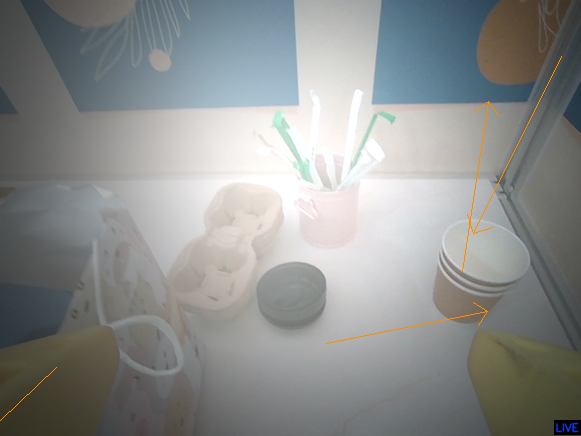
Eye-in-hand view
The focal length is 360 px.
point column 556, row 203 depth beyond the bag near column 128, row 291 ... 298mm
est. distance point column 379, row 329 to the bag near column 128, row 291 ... 318mm
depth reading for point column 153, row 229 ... 614mm
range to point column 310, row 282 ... 481mm
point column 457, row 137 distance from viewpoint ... 641mm
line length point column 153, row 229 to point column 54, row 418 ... 573mm
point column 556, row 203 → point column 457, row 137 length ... 190mm
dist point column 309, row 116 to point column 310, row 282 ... 309mm
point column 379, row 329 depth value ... 455mm
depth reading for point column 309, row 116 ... 637mm
